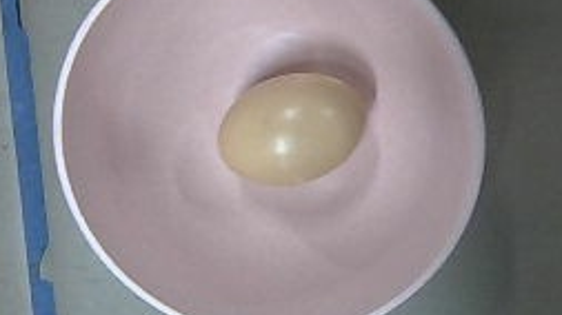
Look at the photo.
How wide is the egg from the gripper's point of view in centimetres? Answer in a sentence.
The width of the egg is 5.4 cm.
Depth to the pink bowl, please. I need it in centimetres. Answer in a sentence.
Relative to the camera, the pink bowl sits at a depth of 39.4 cm.
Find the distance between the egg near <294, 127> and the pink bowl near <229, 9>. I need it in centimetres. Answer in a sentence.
The distance of the egg near <294, 127> from the pink bowl near <229, 9> is about 5.4 cm.
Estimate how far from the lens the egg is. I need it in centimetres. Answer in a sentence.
The egg lies at roughly 38.3 cm from the camera.
